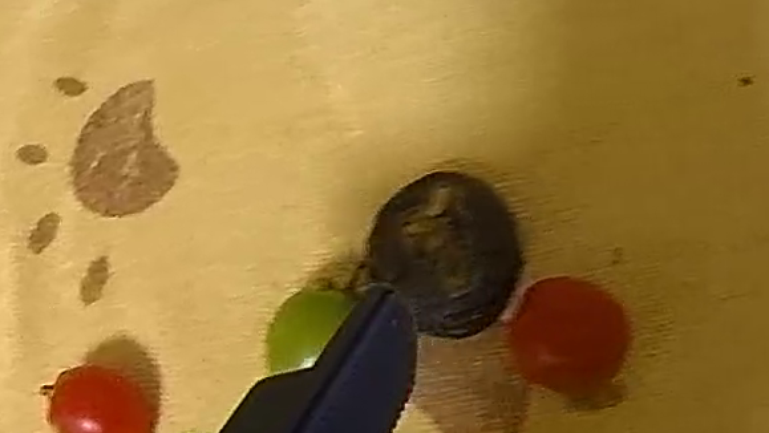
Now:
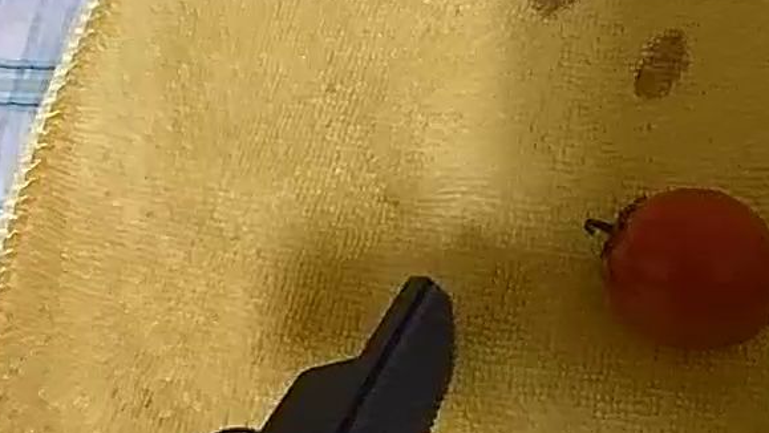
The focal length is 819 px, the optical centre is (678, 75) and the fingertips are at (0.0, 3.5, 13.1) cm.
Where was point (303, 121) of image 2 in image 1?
out of view
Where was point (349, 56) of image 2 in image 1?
out of view
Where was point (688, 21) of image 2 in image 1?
[111, 247]
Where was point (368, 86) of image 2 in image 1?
out of view
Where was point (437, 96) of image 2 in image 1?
out of view
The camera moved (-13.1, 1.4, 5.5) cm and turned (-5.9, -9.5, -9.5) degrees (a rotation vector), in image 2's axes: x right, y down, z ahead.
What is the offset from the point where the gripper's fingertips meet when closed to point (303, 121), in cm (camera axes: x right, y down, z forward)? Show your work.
In image 1: out of view, so can't triangulate
Estimated depth: about 14.2 cm
Right of the camera: about -7.0 cm
Down from the camera: about 0.9 cm
From the fingertips = (right, down, depth) - fingertips = (-7.0, 0.9, 14.2) - (0.0, 3.5, 13.1) = (-7.0, -2.6, 1.1) cm
Between the fingers? no
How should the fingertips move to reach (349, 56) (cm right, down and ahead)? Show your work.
In image 1: out of view, so can't triangulate
Estimated depth: about 14.8 cm
Right of the camera: about -6.3 cm
Down from the camera: about -0.4 cm
From the fingertips = (right, down, depth) - fingertips = (-6.3, -0.4, 14.8) - (0.0, 3.5, 13.1) = (-6.3, -3.9, 1.7) cm
Between the fingers? no
